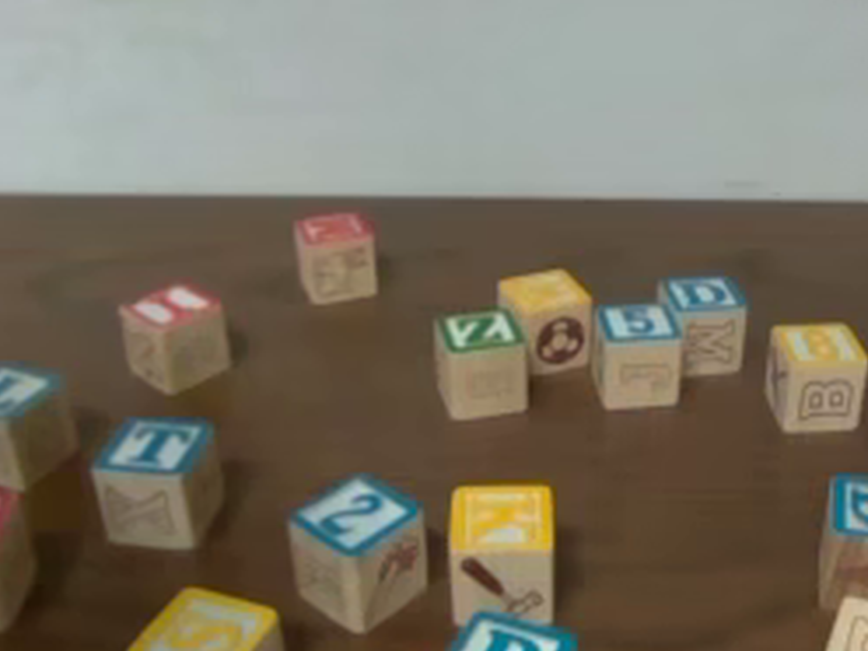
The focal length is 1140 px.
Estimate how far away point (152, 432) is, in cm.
37.3
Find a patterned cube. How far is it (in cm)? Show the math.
Location: (355, 530)
Endpoints: (302, 590), (419, 513)
Apparent span = √((419 - 302)² + (590 - 513)²) = 140 px
Actual span ≈ 4.3 cm
Depth = focal length · actual span / apparent span = 1140 · 4.3 / 140 = 35.0 cm
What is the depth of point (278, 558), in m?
0.37
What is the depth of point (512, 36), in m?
0.58
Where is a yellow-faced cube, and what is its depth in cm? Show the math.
Location: (813, 372)
Endpoints: (817, 323), (817, 428)
Apparent span = 428 - 323 = 105 px
Actual span ≈ 4.0 cm
Depth = focal length · actual span / apparent span = 1140 · 4.0 / 105 = 43.4 cm
